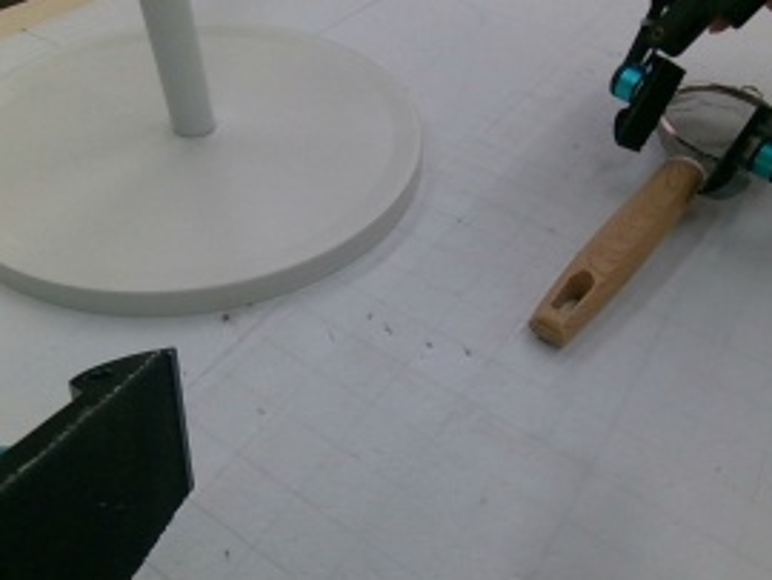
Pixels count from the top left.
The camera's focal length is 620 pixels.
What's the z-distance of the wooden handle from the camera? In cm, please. 24.8 cm
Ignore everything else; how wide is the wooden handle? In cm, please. 2.0 cm
